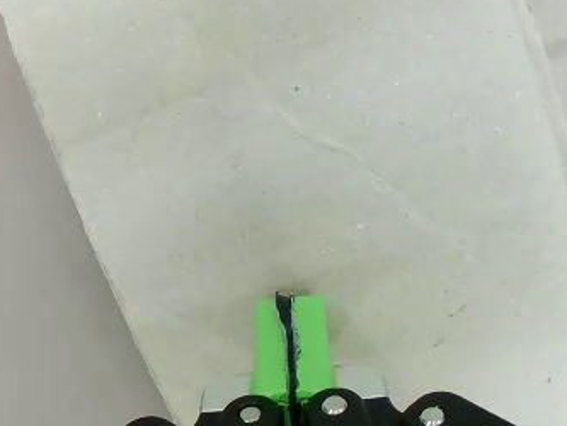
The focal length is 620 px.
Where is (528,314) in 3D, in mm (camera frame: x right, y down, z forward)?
(62, 26, 146)

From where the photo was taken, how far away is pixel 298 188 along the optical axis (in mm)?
147

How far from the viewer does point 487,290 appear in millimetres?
146

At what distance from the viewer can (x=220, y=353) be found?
0.539ft

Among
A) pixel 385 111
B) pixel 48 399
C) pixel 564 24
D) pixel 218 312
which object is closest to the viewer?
pixel 385 111

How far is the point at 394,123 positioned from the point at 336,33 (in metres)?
0.024

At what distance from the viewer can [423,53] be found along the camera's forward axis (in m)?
0.133

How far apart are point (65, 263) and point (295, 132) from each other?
16.0 cm

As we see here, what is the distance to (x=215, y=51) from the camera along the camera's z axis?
141 millimetres

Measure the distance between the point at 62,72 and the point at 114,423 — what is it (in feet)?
0.634

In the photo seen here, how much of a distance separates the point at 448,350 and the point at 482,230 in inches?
1.29

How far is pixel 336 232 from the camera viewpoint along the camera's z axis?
14.8cm

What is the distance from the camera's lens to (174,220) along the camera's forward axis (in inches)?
6.10

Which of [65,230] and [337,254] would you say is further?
[65,230]

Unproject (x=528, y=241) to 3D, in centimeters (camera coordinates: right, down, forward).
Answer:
(5.9, 0.7, 14.1)

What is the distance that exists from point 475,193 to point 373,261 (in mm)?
30

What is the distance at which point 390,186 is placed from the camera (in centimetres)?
14.3

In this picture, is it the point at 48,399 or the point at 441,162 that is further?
the point at 48,399

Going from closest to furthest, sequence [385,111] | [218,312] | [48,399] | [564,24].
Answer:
[385,111]
[218,312]
[564,24]
[48,399]

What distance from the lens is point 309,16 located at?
13.5 centimetres

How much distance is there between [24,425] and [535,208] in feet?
0.862

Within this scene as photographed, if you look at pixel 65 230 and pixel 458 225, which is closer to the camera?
pixel 458 225

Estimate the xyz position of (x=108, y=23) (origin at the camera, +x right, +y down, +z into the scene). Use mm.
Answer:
(-43, -47, 143)
